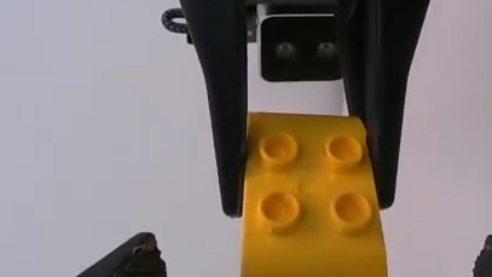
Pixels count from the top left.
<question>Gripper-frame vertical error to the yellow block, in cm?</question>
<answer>Down by 0.1cm</answer>
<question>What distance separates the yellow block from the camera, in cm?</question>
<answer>9.5cm</answer>
